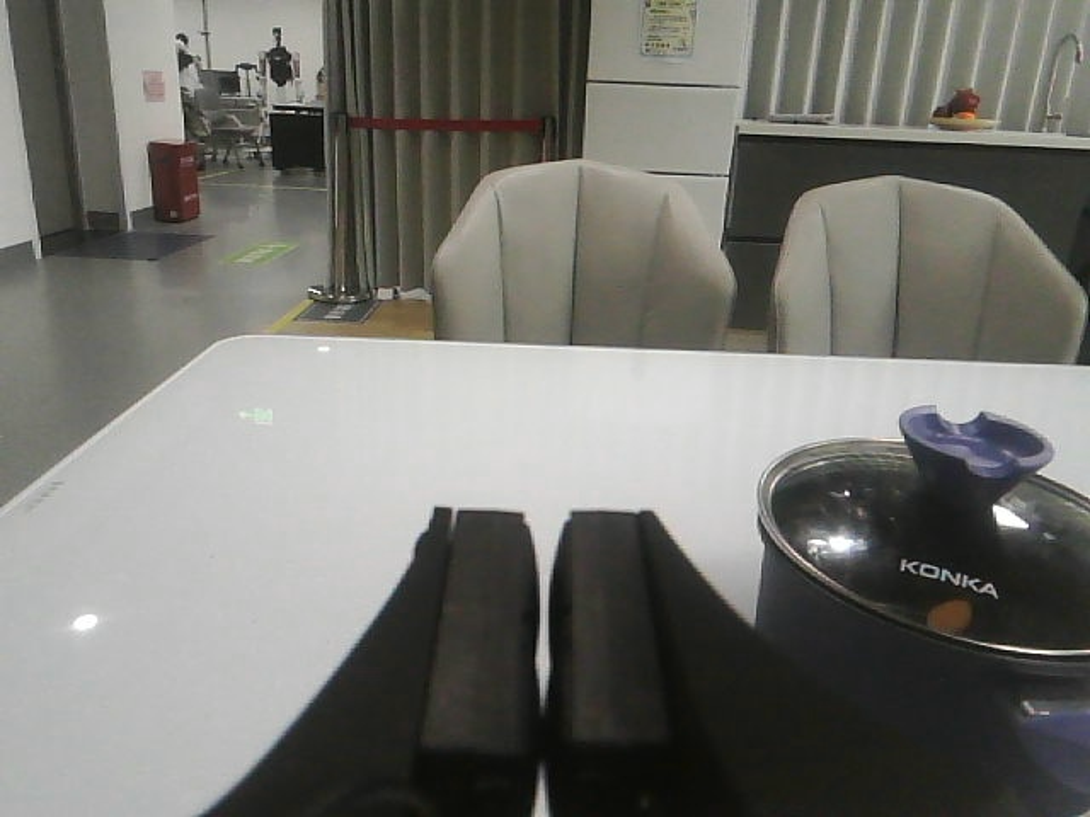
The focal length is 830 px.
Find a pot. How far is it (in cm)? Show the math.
Pixel: (925, 569)
Endpoints: (923, 407), (923, 741)
Size in pixels = 741 - 407 = 334 px
Actual size ≈ 13.9 cm
Distance from the camera = focal length * actual size / size in pixels = 830 * 13.9 / 334 = 34.5 cm
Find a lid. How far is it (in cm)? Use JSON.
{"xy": [971, 554], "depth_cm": 33.7}
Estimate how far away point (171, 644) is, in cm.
42.5
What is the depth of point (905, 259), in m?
1.40
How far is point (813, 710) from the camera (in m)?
0.07
